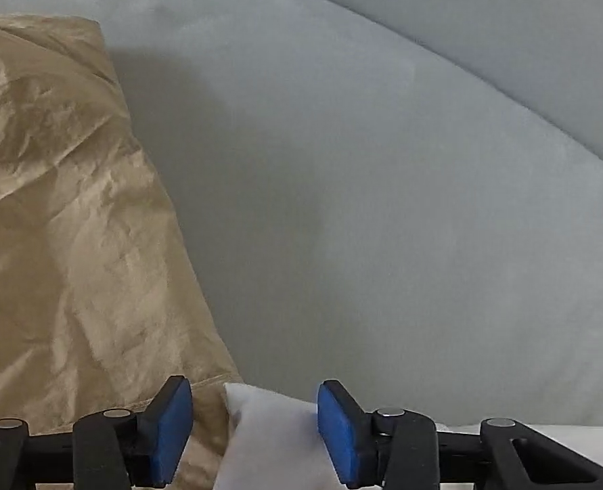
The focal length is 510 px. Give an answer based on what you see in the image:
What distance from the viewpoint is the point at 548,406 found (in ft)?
0.880

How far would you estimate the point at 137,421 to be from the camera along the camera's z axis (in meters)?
0.097

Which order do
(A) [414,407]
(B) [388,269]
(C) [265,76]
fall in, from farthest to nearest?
(C) [265,76] > (B) [388,269] > (A) [414,407]

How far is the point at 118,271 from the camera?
0.563 feet

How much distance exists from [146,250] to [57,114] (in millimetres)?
71

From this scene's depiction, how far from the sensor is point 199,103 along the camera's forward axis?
26.8cm

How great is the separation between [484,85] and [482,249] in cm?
20.2

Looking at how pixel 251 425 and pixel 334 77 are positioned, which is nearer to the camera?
pixel 251 425

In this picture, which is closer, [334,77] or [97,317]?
[97,317]

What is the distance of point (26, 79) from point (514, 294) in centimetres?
29.8

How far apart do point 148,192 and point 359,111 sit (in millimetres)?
177

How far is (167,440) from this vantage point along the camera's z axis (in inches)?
3.90

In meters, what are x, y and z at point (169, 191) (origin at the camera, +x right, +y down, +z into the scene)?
(-0.062, -0.026, 0.231)

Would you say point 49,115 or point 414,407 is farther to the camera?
point 414,407

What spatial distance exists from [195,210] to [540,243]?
25.7 centimetres

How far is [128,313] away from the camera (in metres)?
0.164

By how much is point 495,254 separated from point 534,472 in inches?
9.89

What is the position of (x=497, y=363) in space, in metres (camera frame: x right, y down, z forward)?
(0.114, 0.067, 0.268)

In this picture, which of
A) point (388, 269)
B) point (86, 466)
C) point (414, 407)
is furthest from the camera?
point (388, 269)

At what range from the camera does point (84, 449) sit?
0.078 meters

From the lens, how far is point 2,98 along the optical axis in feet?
0.552

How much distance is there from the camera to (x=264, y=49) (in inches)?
12.45

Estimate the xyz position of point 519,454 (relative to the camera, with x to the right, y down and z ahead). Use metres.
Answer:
(0.043, 0.040, 0.084)
